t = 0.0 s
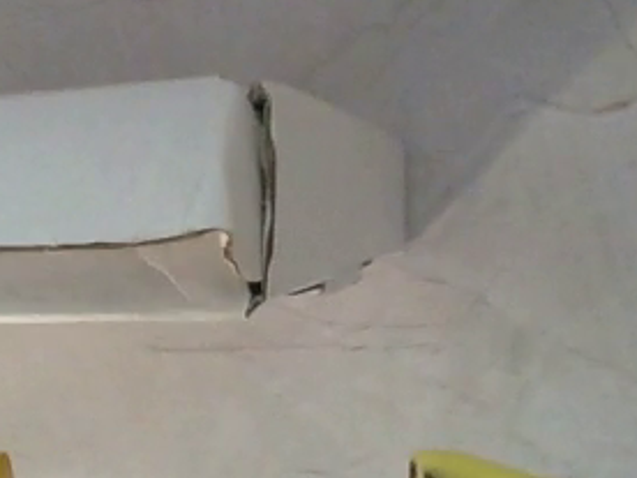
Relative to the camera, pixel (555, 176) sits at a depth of 23 cm.
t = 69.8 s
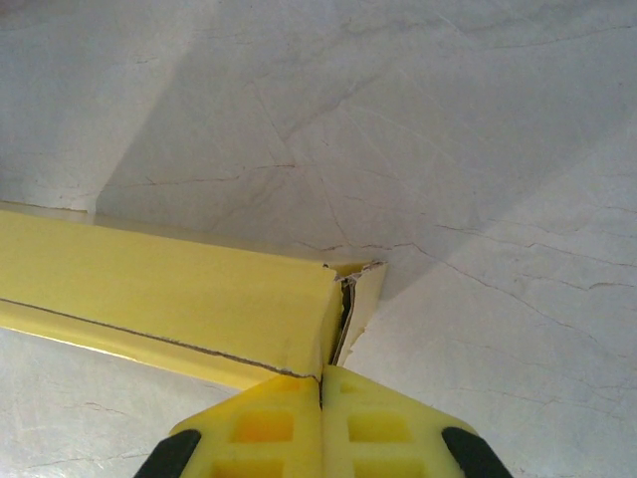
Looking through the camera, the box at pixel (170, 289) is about 10 cm away.
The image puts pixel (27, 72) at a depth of 28 cm.
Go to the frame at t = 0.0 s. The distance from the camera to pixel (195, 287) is 10 cm.
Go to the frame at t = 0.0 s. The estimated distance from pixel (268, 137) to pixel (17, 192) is 3 cm.
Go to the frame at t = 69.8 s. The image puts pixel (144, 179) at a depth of 26 cm.
